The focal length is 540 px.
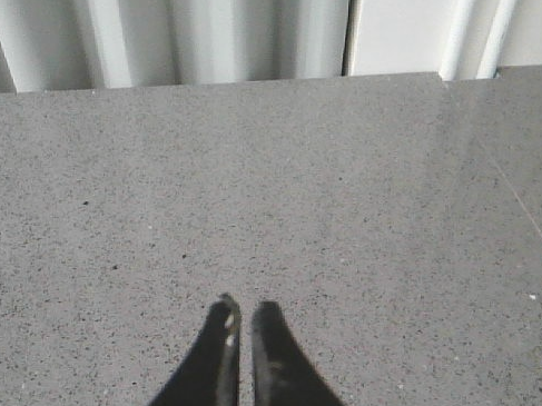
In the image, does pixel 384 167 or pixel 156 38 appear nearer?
pixel 384 167

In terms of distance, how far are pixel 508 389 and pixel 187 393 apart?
37.4cm

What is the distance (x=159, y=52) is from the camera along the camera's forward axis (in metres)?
0.677

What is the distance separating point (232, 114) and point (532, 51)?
0.388 m

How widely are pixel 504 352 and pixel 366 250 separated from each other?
0.426 feet

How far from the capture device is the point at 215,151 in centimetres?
58.4

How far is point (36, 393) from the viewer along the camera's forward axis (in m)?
0.380

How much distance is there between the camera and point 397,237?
497 millimetres

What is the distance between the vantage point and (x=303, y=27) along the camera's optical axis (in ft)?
2.162

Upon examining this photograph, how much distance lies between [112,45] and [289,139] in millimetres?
249

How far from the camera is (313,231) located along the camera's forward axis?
0.500 metres

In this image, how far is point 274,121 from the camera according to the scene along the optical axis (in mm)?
626

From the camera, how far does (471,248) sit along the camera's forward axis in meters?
0.489

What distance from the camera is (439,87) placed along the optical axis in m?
0.682

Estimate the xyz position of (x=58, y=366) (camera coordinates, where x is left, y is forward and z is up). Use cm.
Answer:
(15.5, 39.5, -11.9)

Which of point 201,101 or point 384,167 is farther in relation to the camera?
point 201,101

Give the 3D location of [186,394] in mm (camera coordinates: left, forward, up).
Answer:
(12, 78, -27)

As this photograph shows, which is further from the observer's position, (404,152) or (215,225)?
(404,152)

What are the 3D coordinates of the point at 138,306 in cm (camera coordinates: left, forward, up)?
(10.7, 43.6, -8.3)

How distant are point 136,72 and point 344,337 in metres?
0.431

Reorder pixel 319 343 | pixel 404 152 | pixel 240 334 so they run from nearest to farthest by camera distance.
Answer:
pixel 240 334
pixel 319 343
pixel 404 152

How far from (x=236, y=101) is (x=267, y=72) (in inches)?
3.00

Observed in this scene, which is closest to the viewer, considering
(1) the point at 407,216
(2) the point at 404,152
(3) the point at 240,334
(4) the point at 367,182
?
(3) the point at 240,334
